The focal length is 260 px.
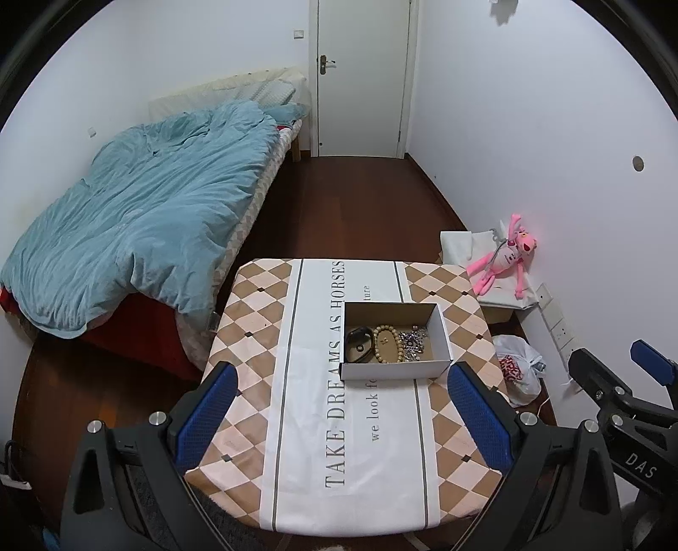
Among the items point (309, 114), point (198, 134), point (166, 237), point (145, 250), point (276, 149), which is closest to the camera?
point (145, 250)

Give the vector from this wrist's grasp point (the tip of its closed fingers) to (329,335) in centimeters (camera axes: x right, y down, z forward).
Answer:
(-2.2, 5.5, 35.8)

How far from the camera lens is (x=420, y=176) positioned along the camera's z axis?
2041 mm

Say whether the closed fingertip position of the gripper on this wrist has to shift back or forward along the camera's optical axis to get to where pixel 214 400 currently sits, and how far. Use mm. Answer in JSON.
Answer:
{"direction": "back", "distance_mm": 45}

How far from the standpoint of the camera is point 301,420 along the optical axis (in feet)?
1.231

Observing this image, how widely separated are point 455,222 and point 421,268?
3.664ft

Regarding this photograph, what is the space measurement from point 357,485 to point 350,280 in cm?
41.9

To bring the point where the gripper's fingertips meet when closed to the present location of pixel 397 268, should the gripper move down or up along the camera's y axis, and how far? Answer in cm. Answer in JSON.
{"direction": "up", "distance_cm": 8.1}

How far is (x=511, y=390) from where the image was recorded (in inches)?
28.54

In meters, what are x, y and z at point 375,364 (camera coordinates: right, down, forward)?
(0.052, 0.113, 0.374)

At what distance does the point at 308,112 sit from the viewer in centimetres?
187.7

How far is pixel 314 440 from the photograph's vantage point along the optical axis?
0.353m

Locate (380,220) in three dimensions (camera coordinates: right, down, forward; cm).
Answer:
(24.4, -42.1, 156.4)

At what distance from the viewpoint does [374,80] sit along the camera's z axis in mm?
1756

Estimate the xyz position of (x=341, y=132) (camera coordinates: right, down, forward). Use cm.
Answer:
(0.4, -147.2, 215.0)

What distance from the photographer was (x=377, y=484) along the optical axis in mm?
305

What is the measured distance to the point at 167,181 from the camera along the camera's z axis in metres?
0.771

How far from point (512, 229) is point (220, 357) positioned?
1.082 metres

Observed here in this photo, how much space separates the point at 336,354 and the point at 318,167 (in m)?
2.059

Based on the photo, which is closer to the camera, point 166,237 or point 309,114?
point 166,237

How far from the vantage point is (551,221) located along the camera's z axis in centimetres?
70.8

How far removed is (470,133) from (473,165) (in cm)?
19.8

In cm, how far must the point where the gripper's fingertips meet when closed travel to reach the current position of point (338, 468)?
30.5

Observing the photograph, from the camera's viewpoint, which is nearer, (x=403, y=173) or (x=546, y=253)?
(x=546, y=253)

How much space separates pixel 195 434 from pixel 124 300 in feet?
2.092

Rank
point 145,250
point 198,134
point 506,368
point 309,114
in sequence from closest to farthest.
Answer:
1. point 145,250
2. point 506,368
3. point 198,134
4. point 309,114

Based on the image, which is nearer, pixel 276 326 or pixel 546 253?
pixel 276 326
